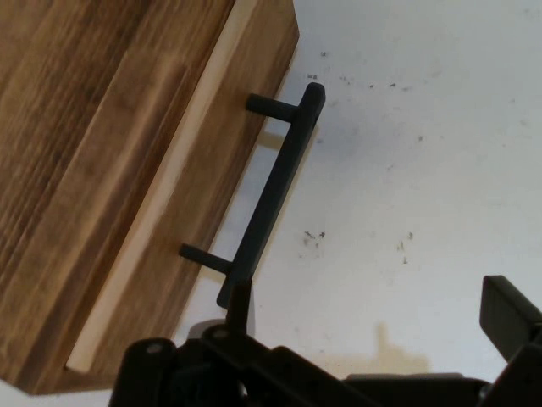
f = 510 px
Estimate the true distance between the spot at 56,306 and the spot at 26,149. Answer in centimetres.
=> 10.7 centimetres.
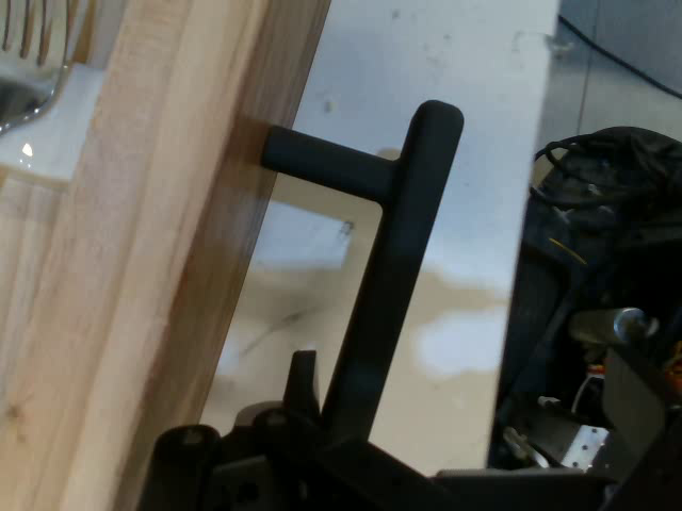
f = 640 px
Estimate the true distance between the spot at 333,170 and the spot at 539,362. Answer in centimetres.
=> 81.0 centimetres.
